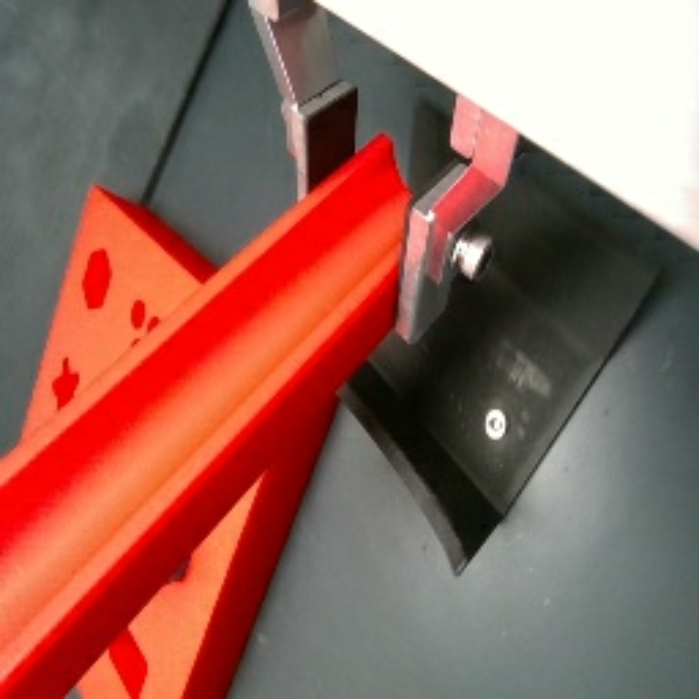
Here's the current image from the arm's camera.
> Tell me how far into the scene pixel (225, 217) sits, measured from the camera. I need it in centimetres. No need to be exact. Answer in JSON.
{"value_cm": 32}
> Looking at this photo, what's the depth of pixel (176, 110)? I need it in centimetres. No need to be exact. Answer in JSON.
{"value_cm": 34}
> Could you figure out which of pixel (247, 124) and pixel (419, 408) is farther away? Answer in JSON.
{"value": "pixel (247, 124)"}
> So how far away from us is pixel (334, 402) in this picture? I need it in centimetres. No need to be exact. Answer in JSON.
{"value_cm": 26}
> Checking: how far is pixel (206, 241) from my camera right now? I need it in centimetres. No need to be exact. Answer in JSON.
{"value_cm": 33}
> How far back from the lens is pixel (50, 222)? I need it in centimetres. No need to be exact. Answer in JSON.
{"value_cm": 35}
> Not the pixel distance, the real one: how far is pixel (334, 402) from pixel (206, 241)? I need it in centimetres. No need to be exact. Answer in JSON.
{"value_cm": 15}
